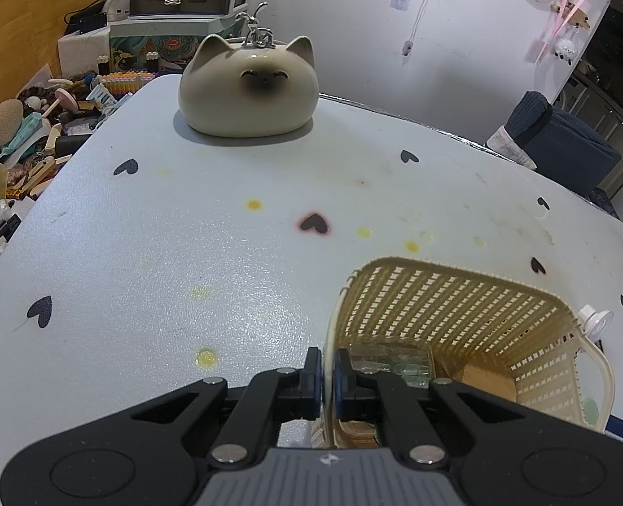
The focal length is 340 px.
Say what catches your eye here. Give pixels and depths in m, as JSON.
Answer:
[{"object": "cat-shaped ceramic pot", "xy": [248, 88], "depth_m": 0.336}, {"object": "cream woven basket", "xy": [459, 305], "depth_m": 0.205}]

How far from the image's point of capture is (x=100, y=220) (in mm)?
279

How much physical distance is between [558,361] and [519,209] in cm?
30.7

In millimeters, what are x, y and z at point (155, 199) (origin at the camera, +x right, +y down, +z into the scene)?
(-156, -55, 307)

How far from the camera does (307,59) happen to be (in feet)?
1.19

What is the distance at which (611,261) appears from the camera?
428mm

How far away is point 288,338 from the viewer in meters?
0.25

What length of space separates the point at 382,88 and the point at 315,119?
781 mm

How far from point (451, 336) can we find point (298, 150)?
0.916ft

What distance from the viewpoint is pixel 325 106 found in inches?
18.80

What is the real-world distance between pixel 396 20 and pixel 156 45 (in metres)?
0.73

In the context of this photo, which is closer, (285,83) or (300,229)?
(300,229)

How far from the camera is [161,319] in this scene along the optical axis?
0.773ft

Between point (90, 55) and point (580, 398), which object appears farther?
point (90, 55)

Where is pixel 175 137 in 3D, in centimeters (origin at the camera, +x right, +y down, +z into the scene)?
(-16.8, -14.4, 37.2)

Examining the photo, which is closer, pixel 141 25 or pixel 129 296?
pixel 129 296

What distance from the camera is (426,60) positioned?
3.152 feet

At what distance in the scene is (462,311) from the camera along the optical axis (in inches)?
8.19
